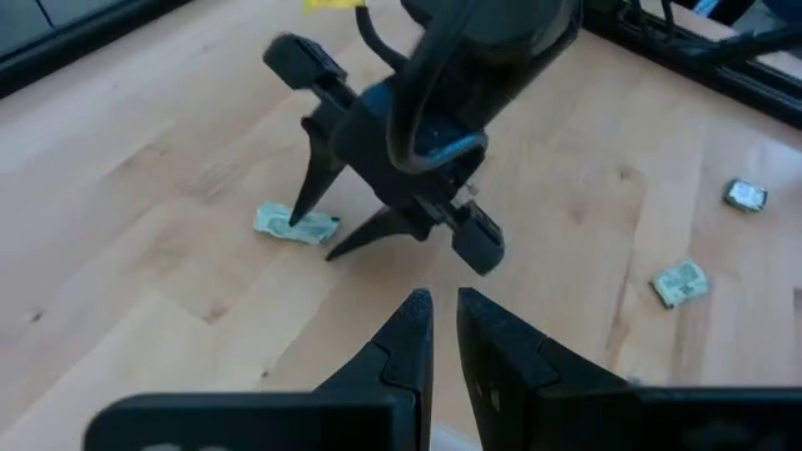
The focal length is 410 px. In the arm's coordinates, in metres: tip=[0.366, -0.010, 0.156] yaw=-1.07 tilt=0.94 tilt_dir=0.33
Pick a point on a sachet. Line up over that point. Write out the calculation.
Sachet: pixel (297, 226)
Spot straight below the gripper: (364, 404)
Gap right in the image ~ -0.055 m
Gap up in the image ~ 0.119 m
Image right, in the arm's axes = (cos(yaw), sin(yaw)) = (cos(-1.07), sin(-1.07)) = (0.480, -0.877)
Image up, in the arm's axes = (-sin(yaw), cos(yaw)) = (0.877, 0.480)
Move = gap right * image right + gap up * image up = -0.055 * (0.480, -0.877) + 0.119 * (0.877, 0.480) = (0.078, 0.105) m
Target = tip + move = (0.366, -0.010) + (0.078, 0.105) = (0.444, 0.095) m
Length of the move = sqrt(0.078**2 + 0.105**2) = 0.131 m
Already lined up (within 0.02 m)? 0.131 >= 0.02, so no
